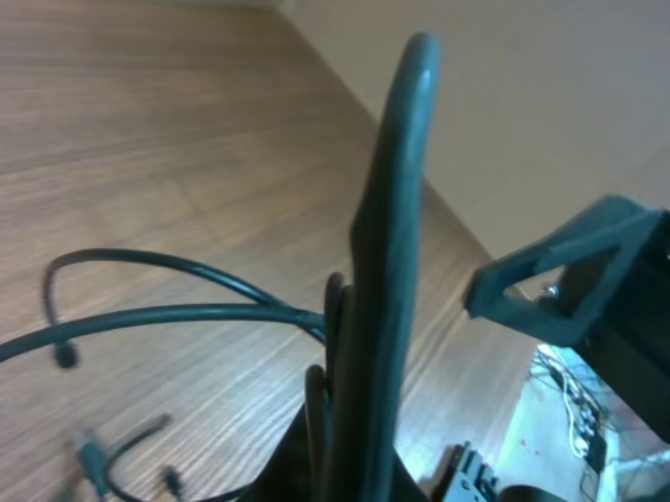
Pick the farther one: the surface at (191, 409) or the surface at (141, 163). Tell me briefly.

I think the surface at (141, 163).

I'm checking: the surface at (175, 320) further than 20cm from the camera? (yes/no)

yes

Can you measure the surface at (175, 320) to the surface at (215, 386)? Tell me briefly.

Looks like 7cm.

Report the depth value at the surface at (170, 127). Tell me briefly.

It's about 55cm away.

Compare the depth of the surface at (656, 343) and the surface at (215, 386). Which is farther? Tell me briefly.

The surface at (215, 386), I'd say.

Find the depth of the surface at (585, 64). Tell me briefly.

Somewhere near 67cm.

